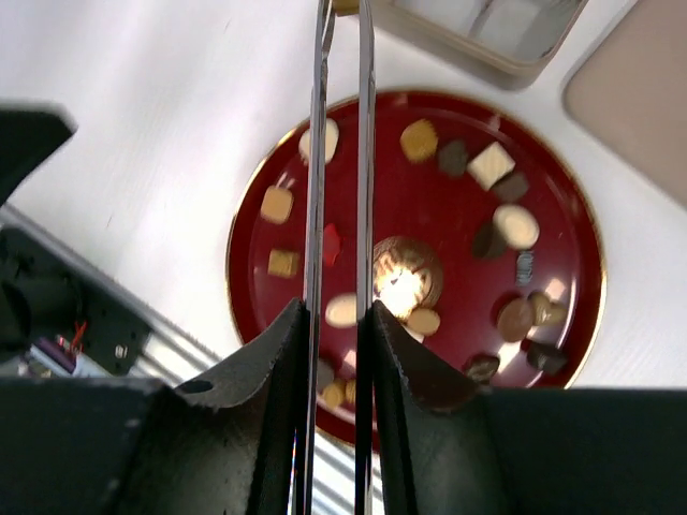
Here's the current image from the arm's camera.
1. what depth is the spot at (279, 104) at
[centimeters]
37
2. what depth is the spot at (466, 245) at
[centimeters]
34
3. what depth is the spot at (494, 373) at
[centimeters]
34
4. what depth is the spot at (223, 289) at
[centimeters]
40
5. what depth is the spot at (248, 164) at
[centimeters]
38
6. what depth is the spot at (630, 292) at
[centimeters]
32
